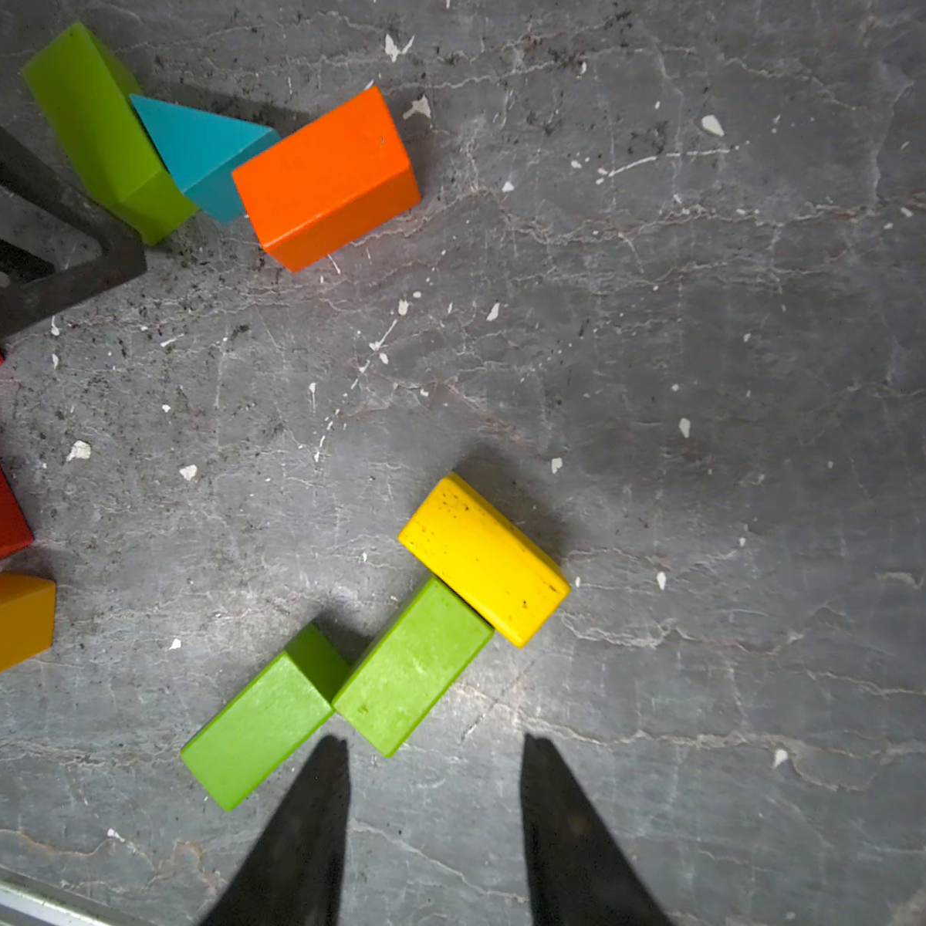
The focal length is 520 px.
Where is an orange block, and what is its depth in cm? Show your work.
Location: (331, 181)
Endpoints: (254, 226), (401, 142)
Size in the image = sqrt((401 - 254)^2 + (226 - 142)^2) = 169 px
Actual size ≈ 5.8 cm
Depth = focal length * actual size / size in the image = 520 * 5.8 / 169 = 17.8 cm
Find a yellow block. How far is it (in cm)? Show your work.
Location: (460, 535)
Endpoints: (423, 503), (548, 616)
Size in the image = sqrt((548 - 423)^2 + (616 - 503)^2) = 169 px
Actual size ≈ 5.8 cm
Depth = focal length * actual size / size in the image = 520 * 5.8 / 169 = 17.8 cm
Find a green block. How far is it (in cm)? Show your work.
Location: (279, 708)
Endpoints: (242, 690), (298, 747)
Size in the image = sqrt((298 - 242)^2 + (747 - 690)^2) = 80 px
Actual size ≈ 2.9 cm
Depth = focal length * actual size / size in the image = 520 * 2.9 / 80 = 18.9 cm
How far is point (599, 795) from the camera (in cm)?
21.3
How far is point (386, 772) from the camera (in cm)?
22.3
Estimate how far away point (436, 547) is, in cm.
18.7
